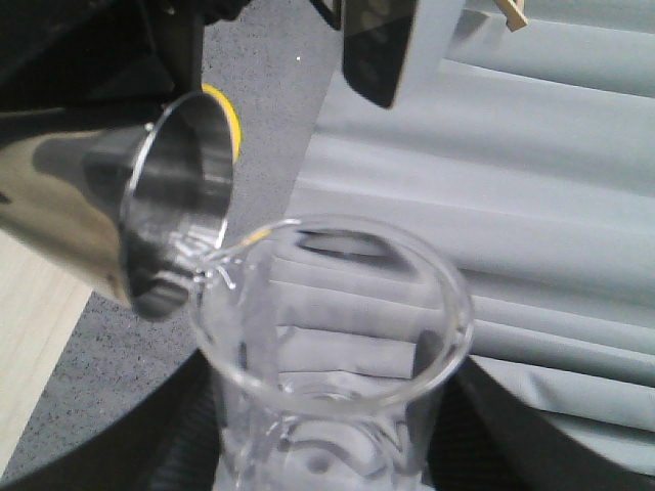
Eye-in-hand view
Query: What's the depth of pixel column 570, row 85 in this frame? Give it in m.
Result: Approximately 0.718 metres.
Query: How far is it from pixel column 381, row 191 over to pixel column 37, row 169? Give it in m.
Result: Approximately 0.625 metres.
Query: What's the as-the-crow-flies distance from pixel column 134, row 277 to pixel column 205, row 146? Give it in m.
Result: Approximately 0.033 metres.
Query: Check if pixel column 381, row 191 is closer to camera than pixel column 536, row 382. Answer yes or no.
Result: No.
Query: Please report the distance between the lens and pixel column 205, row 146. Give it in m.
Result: Approximately 0.114 metres.
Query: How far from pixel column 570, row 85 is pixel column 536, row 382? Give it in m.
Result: Approximately 0.426 metres.
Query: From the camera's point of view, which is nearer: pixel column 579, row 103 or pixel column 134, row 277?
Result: Pixel column 134, row 277.
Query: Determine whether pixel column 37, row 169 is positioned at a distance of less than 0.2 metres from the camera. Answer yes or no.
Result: Yes.
